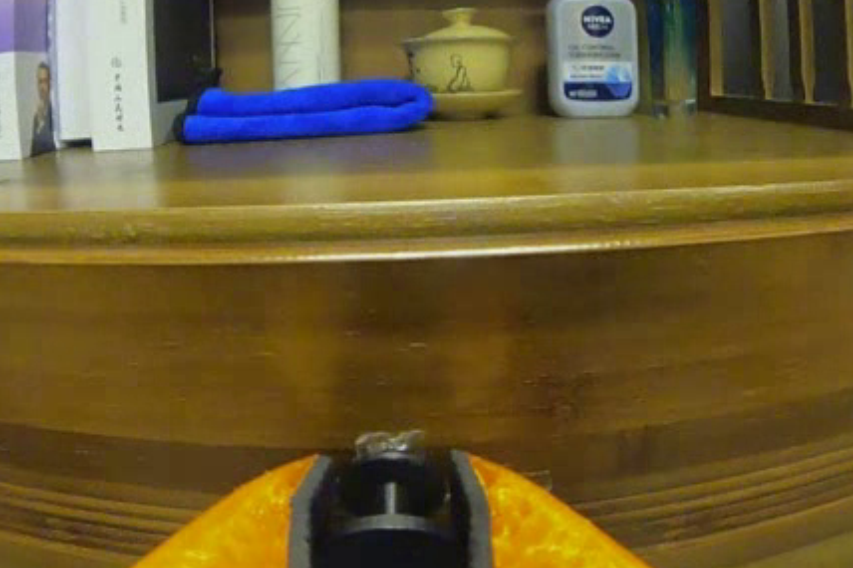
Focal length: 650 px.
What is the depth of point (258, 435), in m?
0.158
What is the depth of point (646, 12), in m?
0.419
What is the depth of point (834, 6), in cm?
30.6
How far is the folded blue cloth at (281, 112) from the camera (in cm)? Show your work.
Real size ≈ 13.2 cm
Opposite edges: (187, 118), (431, 104)
Size in the image = √((431 − 187)² + (118 − 104)²) = 244 px
Distance from the camera = focal length × real size / size in the image = 650 × 13.2 / 244 = 35.2 cm
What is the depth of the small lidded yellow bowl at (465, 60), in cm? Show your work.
Real size ≈ 6.7 cm
Opposite edges: (408, 68), (512, 61)
Size in the image = √((512 − 408)² + (68 − 61)²) = 104 px
Distance from the camera = focal length × real size / size in the image = 650 × 6.7 / 104 = 41.9 cm
